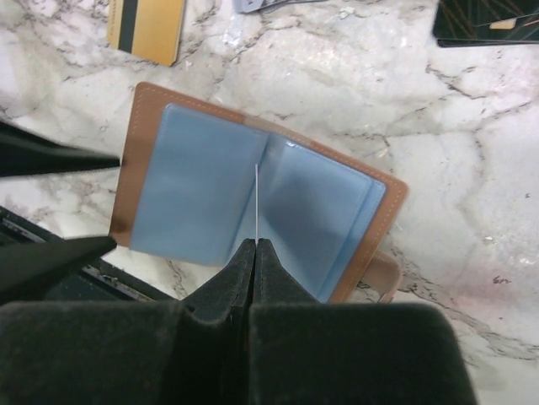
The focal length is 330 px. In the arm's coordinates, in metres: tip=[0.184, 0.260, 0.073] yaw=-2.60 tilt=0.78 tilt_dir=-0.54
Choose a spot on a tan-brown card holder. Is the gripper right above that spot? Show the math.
Tan-brown card holder: at (371, 266)
Going straight down, the gripper lands at: (292, 226)
Offset right in the picture ≈ 0.044 m
Offset up in the picture ≈ -0.023 m
Picture right, in the arm's axes = (cos(yaw), sin(yaw)) = (cos(-2.60), sin(-2.60)) = (-0.857, -0.516)
Picture up, in the arm's axes = (-sin(yaw), cos(yaw)) = (0.516, -0.857)
Move = offset right × picture right + offset up × picture up = 0.044 × (-0.857, -0.516) + (-0.023) × (0.516, -0.857) = (-0.050, -0.003) m
Target = tip + move = (0.184, 0.260) + (-0.050, -0.003) = (0.134, 0.257) m
Length of the move = √((-0.050)² + (-0.003)²) = 0.050 m
Lined up (within 0.02 m)? 0.050 ≥ 0.02, so no
